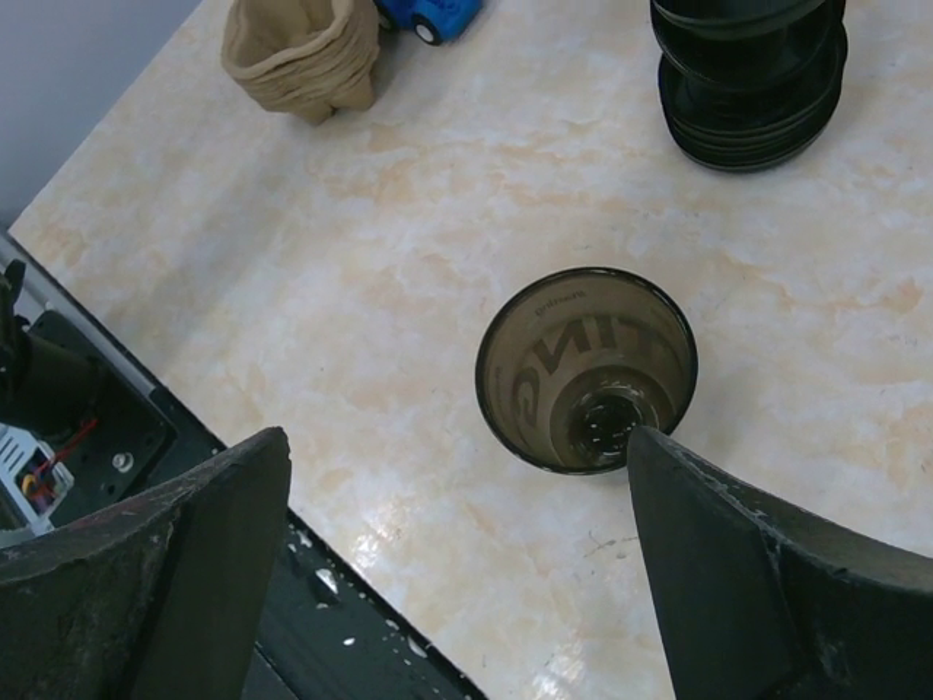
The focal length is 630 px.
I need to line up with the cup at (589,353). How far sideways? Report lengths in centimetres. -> I'd say 6.1 cm to the right.
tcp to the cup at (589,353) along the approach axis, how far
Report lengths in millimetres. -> Looks like 124 mm.
